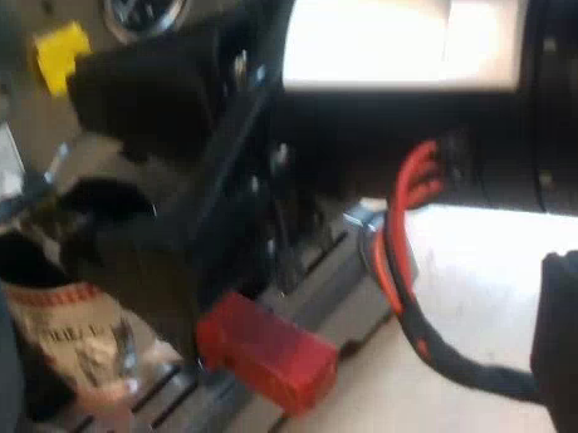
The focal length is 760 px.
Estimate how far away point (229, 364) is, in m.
0.25
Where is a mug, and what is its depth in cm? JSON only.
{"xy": [74, 333], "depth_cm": 35.0}
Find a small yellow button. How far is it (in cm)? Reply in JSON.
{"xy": [59, 57], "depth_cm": 25.8}
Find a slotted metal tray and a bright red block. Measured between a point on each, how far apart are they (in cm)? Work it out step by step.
Slotted metal tray: at (201, 397), depth: about 39.7 cm
Bright red block: at (269, 350), depth: about 24.6 cm
Gap in the image plane: about 7.1 cm
Depth gap = 39.7 - 24.6 = 15.1 cm
Straight-line distance = sqrt(gap in the image plane^2 + depth gap^2) = sqrt(7.1^2 + 15.1^2) = 16.7 cm
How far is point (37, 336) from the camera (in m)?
0.36
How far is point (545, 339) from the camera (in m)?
0.11
